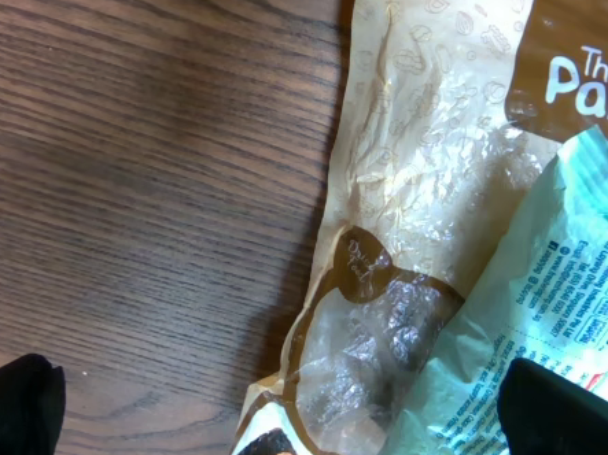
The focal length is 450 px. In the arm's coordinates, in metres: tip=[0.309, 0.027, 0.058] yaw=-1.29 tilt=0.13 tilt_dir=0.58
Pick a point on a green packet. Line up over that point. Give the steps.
Green packet: pixel (594, 270)
Going straight down, the gripper lands at: (274, 259)
Gap right in the picture: about 0.066 m
Gap up in the picture: about 0.027 m (as if seen from straight overhead; perspective puts the point's pixel below the landing spot)
Picture right, in the arm's axes = (cos(yaw), sin(yaw)) = (cos(-1.29), sin(-1.29)) = (0.277, -0.961)
Picture up, in the arm's axes = (-sin(yaw), cos(yaw)) = (0.961, 0.277)
Move = gap right * picture right + gap up * picture up = 0.066 * (0.277, -0.961) + 0.027 * (0.961, 0.277) = (0.044, -0.056) m
New position = tip + move = (0.309, 0.027) + (0.044, -0.056) = (0.353, -0.029) m
Distance to move = sqrt(0.044^2 + (-0.056)^2) = 0.071 m
Already lined up (within 0.02 m)? 0.071 >= 0.02, so no
